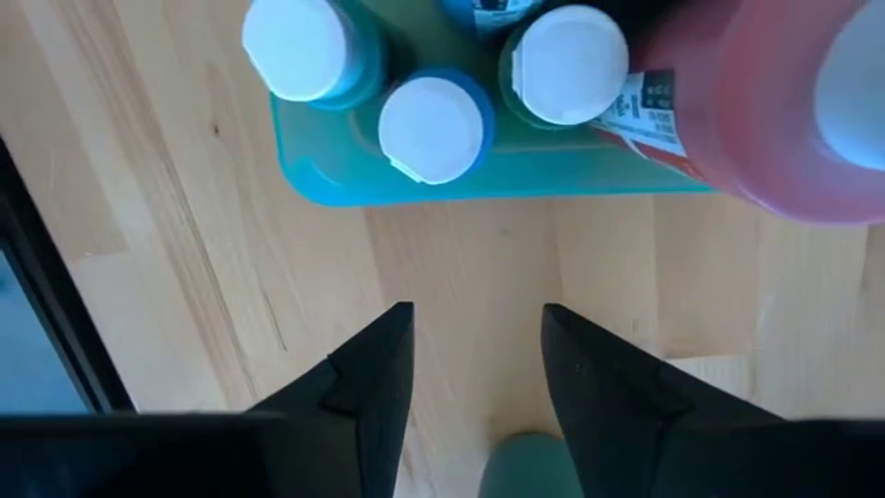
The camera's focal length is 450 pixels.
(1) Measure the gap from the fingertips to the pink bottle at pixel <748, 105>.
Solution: 6.8 centimeters.
